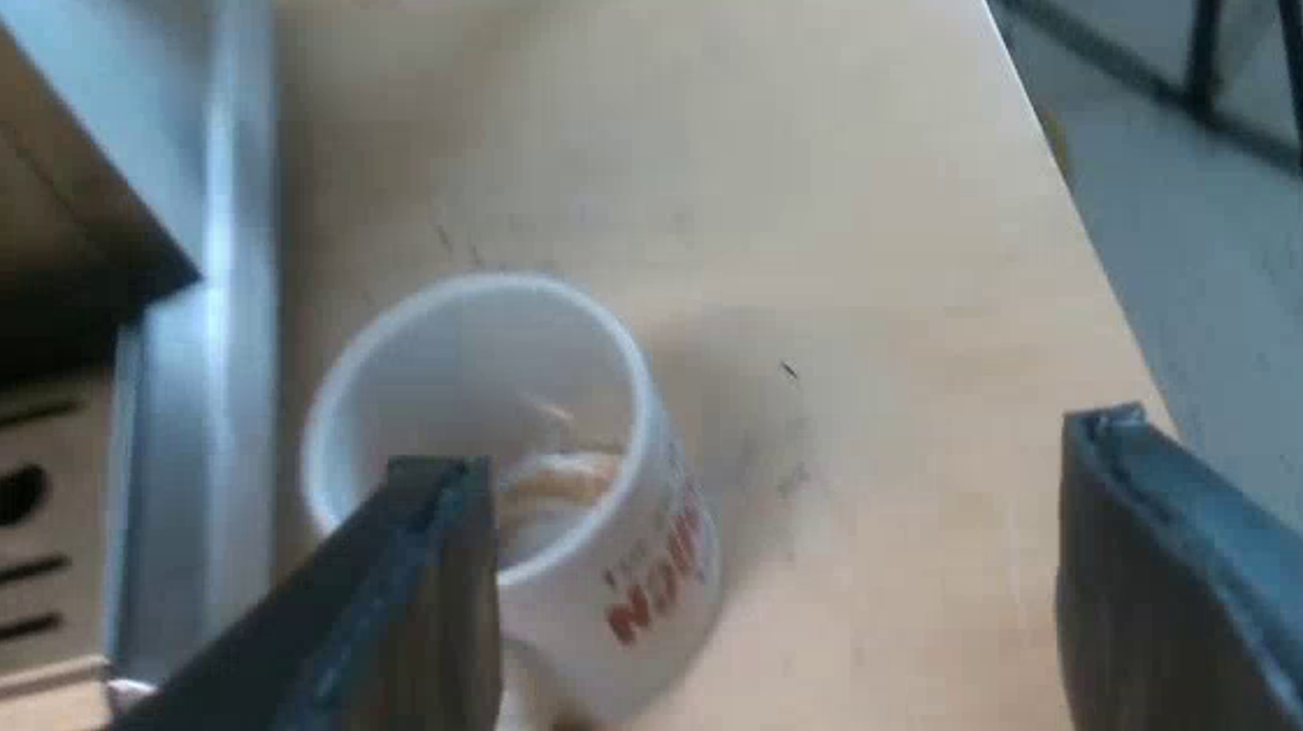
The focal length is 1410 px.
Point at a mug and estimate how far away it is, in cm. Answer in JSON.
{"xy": [630, 544], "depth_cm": 32.8}
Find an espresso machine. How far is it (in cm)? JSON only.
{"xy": [200, 175], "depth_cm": 43.3}
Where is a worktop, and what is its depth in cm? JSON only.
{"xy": [746, 103], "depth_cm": 50.2}
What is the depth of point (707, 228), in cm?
47.3
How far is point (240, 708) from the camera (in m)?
0.081
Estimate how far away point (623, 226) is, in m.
0.479
